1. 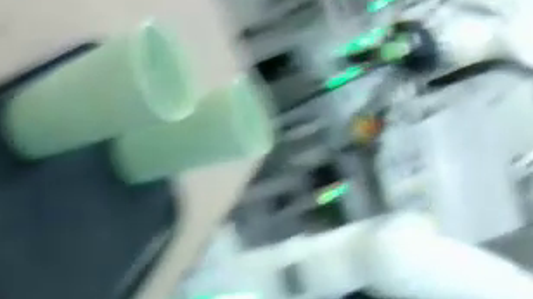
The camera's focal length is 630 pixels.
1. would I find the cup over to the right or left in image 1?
left
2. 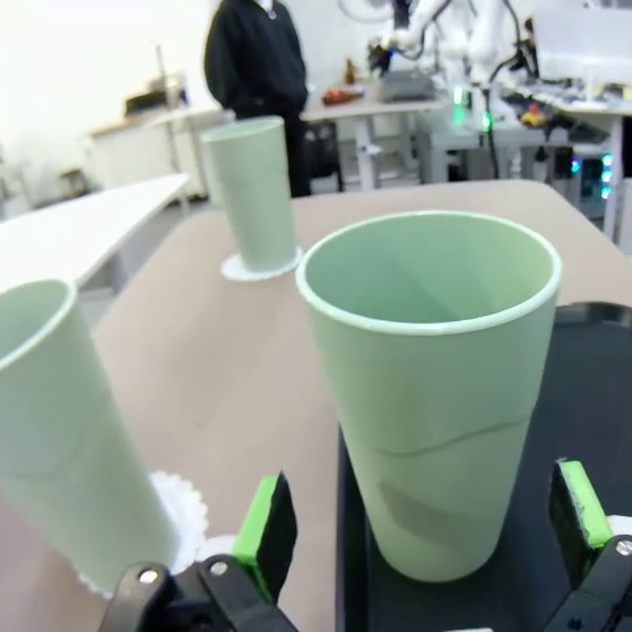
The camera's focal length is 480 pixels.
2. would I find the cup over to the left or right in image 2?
right
